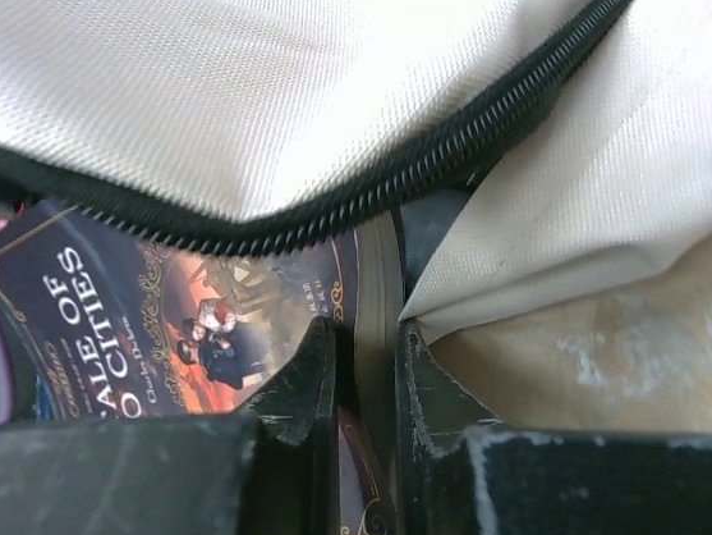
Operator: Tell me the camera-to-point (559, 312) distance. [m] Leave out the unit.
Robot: 0.136
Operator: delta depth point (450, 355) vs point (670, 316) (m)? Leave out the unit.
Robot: 0.030
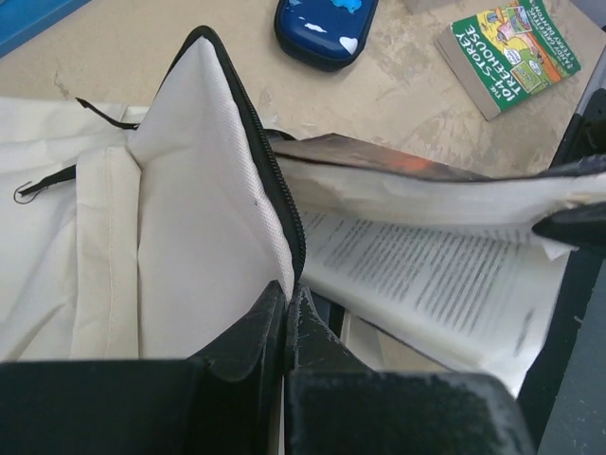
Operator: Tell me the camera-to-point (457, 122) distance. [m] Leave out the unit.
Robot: 0.467
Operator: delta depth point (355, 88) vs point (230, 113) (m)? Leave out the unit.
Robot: 0.291
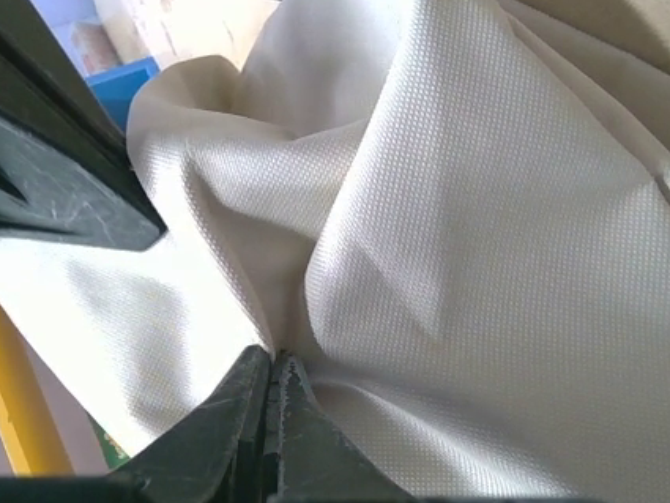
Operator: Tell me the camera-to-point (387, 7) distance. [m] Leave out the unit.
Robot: 0.158
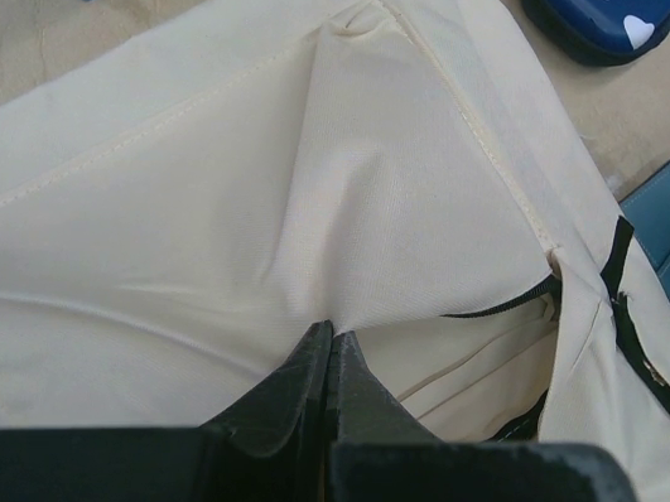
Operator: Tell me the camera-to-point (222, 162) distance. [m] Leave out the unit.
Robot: 0.233
